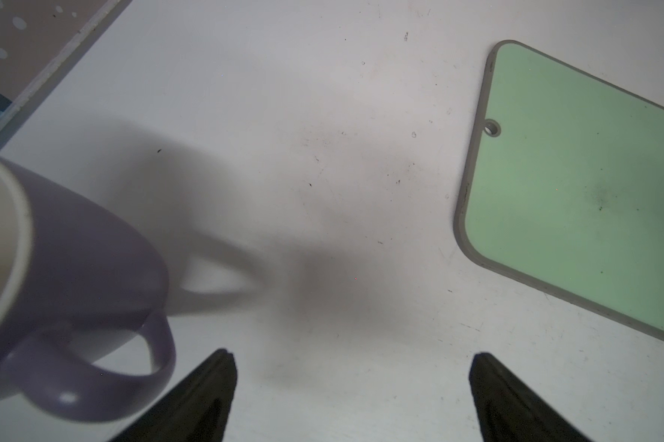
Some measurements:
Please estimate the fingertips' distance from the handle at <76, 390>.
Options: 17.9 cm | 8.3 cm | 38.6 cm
8.3 cm
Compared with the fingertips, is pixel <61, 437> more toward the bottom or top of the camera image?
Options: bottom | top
bottom
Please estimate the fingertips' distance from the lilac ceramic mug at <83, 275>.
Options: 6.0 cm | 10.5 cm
10.5 cm
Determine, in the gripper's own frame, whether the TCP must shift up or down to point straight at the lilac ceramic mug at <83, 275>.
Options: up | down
up
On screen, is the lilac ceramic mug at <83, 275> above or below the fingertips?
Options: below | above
above
